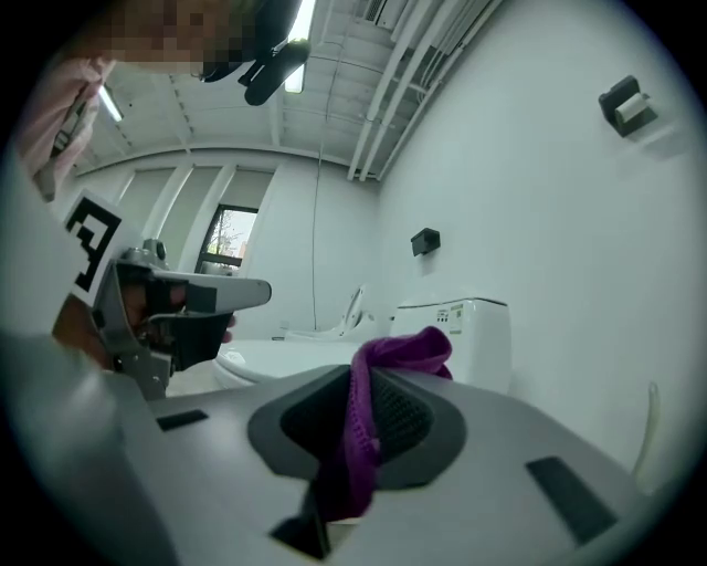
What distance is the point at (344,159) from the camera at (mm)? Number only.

2112

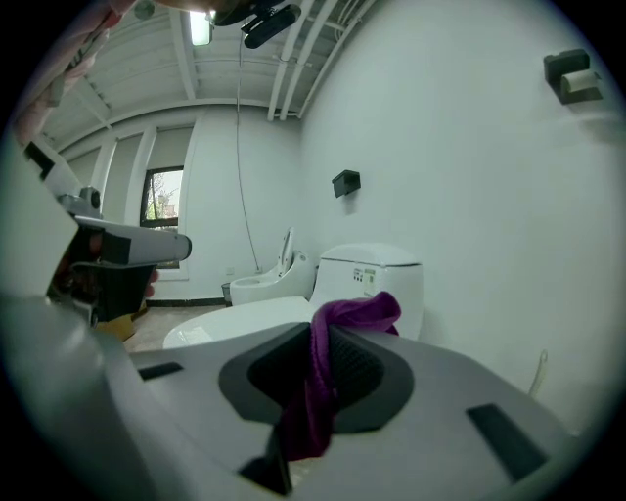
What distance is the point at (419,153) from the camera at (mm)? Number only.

478

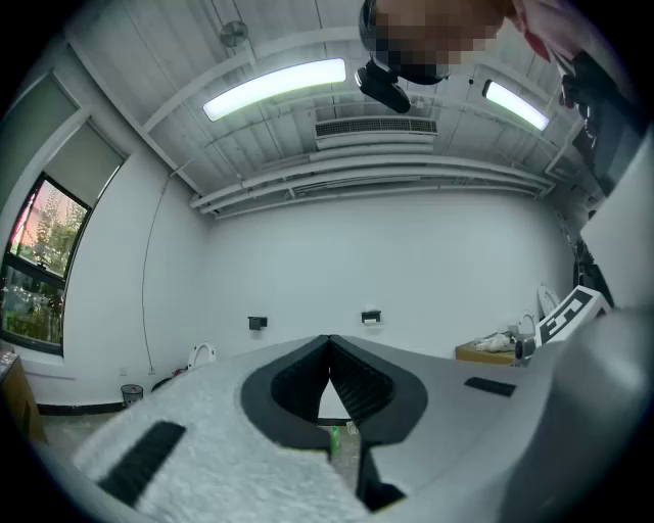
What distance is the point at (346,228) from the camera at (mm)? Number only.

1736

